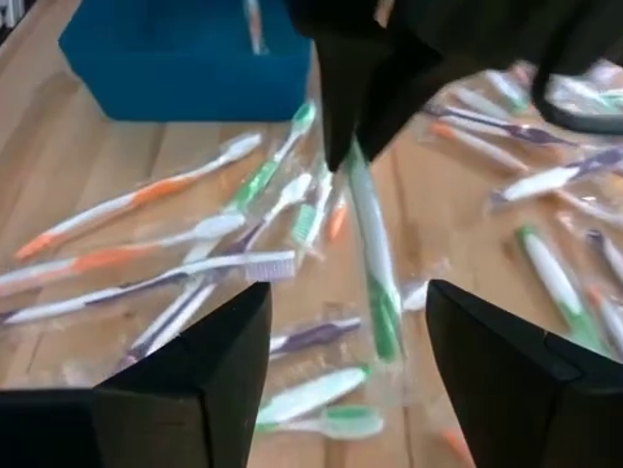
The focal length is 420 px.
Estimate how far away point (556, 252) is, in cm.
28.4
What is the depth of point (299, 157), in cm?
32.3
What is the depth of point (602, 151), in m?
0.320
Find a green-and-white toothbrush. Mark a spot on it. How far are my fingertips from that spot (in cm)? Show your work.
Where the fingertips would meet: pixel (358, 302), depth: about 10.9 cm
Green-and-white toothbrush: pixel (348, 421), depth: about 21.2 cm
Forward = object depth - fingertip depth = 21.2 - 10.9 = 10.3 cm
Right of the fingertips: about 0.5 cm
Down from the fingertips: about 7.8 cm
Total distance = sqrt(forward^2 + right^2 + down^2) = sqrt(10.3^2 + 0.5^2 + 7.8^2) = 12.9 cm
